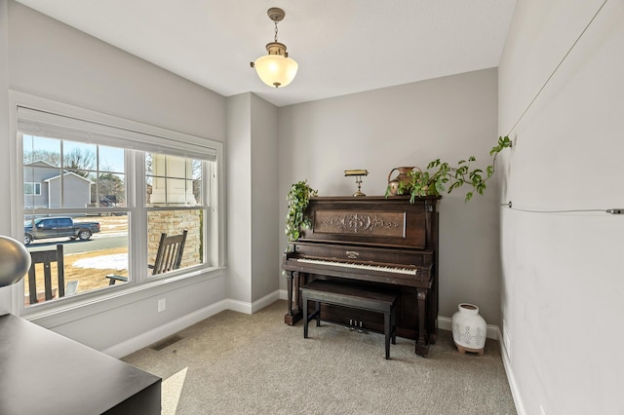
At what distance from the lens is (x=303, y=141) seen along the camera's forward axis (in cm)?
383

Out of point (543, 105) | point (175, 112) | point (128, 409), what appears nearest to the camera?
point (128, 409)

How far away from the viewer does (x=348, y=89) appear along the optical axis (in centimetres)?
336

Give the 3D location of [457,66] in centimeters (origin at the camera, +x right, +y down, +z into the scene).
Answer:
(141, -136, 280)

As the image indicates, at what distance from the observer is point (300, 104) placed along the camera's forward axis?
385cm

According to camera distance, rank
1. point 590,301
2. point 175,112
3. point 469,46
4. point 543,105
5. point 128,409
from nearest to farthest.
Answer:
1. point 128,409
2. point 590,301
3. point 543,105
4. point 469,46
5. point 175,112

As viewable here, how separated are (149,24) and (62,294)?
216 cm

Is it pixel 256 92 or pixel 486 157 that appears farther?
pixel 256 92

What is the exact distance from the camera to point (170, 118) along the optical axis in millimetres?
2941

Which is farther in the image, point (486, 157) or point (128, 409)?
point (486, 157)

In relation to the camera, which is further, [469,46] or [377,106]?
[377,106]

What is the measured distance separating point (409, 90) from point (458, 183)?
48.9 inches

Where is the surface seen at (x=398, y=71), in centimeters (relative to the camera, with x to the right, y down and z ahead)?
(87, -137, 291)

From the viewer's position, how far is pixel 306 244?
3.14 meters

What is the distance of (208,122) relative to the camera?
11.1ft

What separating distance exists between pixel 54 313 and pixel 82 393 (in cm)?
186

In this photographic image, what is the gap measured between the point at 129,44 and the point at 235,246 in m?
2.27

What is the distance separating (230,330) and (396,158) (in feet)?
8.51

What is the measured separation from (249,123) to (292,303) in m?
2.19

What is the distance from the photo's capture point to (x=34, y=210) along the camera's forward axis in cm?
205

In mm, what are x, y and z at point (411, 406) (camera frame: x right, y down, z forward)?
(659, 1314, 1905)

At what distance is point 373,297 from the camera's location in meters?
2.55

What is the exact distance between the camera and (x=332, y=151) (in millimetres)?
3637
